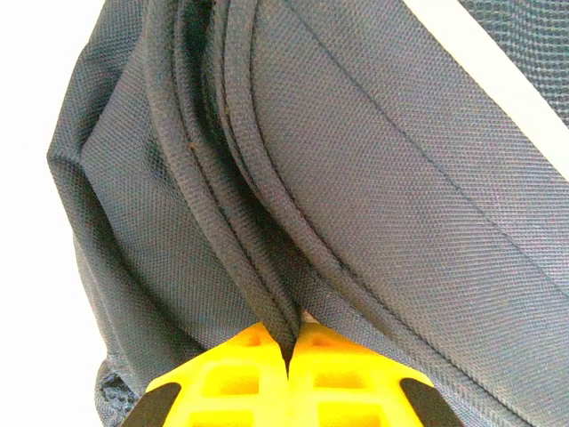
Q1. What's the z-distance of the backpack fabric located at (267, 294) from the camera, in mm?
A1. 85

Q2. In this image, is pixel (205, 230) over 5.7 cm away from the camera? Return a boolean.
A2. True

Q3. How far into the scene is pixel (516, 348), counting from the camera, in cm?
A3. 8.8

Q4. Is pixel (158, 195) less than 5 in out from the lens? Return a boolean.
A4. True

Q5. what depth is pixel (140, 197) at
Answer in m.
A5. 0.089

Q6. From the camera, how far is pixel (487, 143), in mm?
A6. 81

